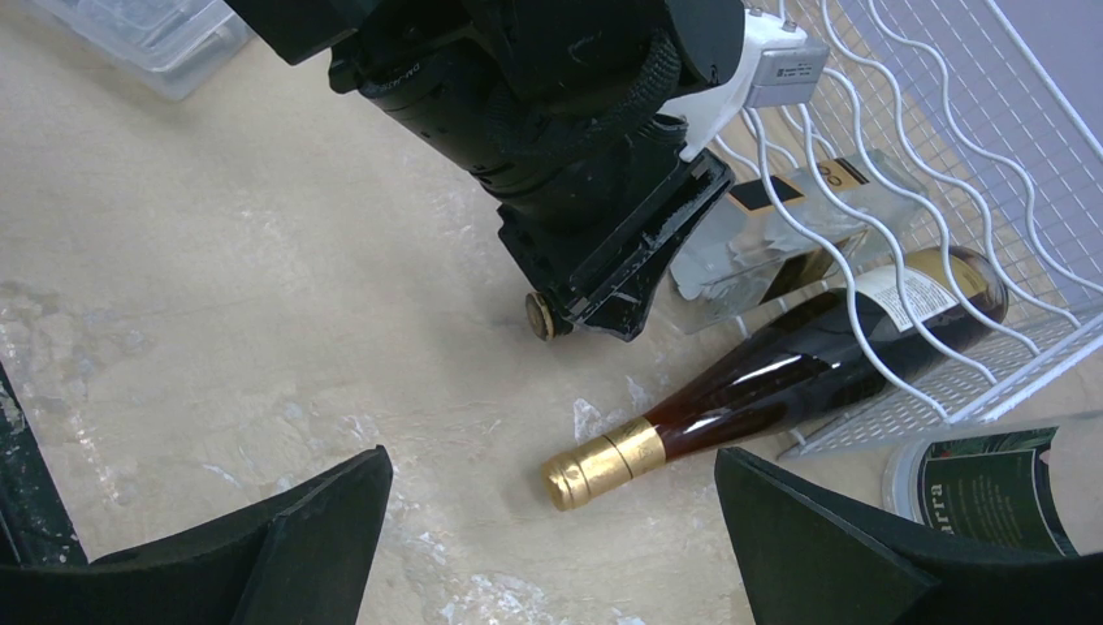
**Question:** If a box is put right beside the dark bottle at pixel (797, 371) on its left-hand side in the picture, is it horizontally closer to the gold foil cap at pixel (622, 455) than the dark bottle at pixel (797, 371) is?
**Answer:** yes

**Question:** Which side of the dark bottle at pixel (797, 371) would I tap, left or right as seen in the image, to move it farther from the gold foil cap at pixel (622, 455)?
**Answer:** left

